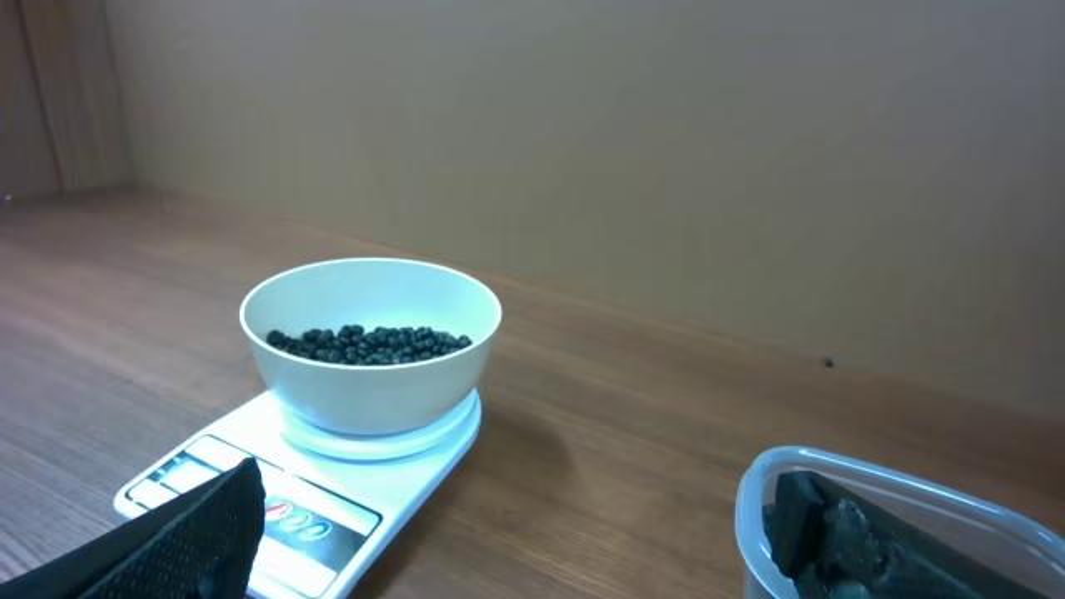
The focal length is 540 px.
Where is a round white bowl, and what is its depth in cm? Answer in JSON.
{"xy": [371, 292], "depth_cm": 43.4}
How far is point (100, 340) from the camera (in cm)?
47.1
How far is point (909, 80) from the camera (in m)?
0.467
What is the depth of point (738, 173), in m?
0.550
